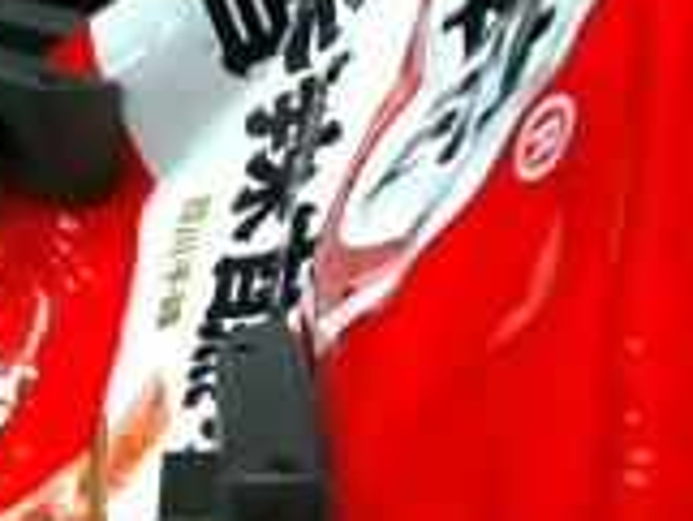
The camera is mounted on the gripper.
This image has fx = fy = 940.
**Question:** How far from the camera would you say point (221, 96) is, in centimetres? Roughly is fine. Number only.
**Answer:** 16

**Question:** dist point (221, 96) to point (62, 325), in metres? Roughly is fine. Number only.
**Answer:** 0.05

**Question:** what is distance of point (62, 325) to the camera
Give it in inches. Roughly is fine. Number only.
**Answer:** 6

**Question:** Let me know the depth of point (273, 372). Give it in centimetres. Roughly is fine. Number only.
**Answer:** 10

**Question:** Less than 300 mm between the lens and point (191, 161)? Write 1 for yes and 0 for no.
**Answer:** 1

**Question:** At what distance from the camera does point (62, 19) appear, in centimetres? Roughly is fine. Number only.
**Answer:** 18

